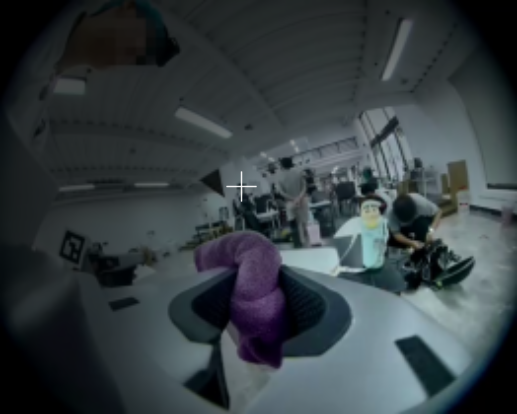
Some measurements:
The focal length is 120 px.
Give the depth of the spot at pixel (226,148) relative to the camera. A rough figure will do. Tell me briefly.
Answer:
Close to 326 centimeters.
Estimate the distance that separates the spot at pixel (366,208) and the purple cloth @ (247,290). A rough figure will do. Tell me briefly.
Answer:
~42 centimeters
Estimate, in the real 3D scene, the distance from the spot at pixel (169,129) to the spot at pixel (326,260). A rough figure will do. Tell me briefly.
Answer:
Somewhere around 295 centimeters.
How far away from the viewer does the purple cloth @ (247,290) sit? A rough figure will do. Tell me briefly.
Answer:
Roughly 8 centimeters.
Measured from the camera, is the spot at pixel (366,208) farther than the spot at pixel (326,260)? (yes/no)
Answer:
no
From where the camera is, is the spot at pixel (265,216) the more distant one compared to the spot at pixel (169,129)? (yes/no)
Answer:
yes
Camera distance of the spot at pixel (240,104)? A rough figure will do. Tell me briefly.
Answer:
It's about 181 centimeters away.
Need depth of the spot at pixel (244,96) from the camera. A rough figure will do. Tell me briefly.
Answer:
It's about 162 centimeters away.
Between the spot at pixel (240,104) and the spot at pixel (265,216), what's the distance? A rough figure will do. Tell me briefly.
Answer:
Approximately 254 centimeters.
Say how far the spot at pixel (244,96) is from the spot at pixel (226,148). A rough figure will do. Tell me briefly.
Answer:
Around 179 centimeters, point to point.
